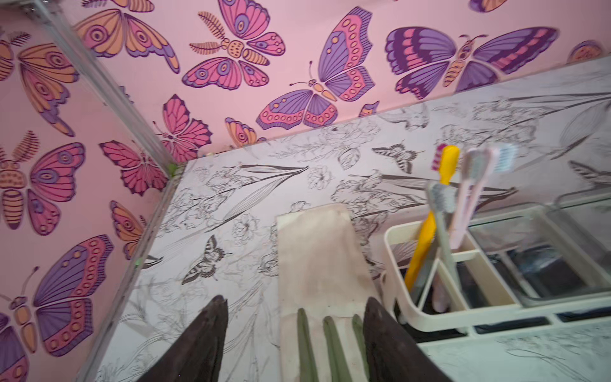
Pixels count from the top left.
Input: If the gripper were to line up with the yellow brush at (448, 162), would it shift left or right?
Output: Right.
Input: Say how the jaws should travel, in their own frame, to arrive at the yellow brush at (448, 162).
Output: Right: 11.8 cm, up: 3.0 cm, forward: 9.2 cm.
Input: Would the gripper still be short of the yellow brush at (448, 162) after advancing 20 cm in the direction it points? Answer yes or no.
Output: No.
